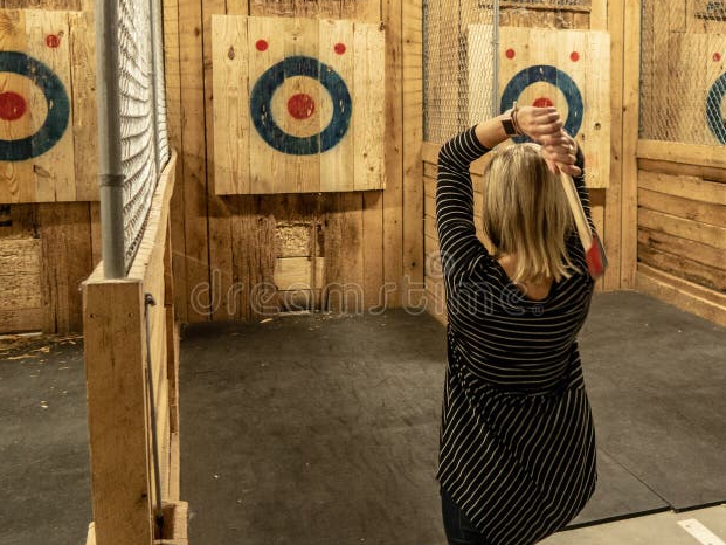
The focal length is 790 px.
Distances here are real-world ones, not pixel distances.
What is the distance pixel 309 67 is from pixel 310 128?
329 millimetres

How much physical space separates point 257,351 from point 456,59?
190 cm

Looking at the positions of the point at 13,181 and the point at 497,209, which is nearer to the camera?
the point at 497,209

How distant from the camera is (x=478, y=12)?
4370 mm

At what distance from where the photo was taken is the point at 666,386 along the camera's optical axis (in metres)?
3.25

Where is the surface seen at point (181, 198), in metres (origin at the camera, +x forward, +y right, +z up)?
(4.33, -0.99, 0.41)

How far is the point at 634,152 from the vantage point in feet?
16.3

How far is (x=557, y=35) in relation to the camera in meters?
4.62

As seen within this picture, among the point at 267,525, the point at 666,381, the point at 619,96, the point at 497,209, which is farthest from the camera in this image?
the point at 619,96

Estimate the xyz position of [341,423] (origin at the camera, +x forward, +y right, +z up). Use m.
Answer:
(2.92, -0.08, -0.56)

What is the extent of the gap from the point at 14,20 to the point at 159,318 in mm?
2691

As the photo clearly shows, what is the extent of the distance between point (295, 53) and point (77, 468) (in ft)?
8.57

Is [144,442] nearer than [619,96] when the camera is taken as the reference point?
Yes

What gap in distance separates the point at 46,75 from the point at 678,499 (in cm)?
341

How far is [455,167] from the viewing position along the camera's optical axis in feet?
4.68

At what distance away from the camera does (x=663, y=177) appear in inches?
187

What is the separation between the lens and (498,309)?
1.25 m

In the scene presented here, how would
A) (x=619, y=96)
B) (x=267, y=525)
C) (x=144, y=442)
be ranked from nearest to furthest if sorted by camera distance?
(x=144, y=442), (x=267, y=525), (x=619, y=96)

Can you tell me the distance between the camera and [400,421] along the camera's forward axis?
9.65ft

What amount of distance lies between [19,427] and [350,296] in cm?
215

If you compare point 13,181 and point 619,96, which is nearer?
point 13,181

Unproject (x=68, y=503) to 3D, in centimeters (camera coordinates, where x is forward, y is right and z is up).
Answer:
(232, -87, -68)

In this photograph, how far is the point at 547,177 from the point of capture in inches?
50.3
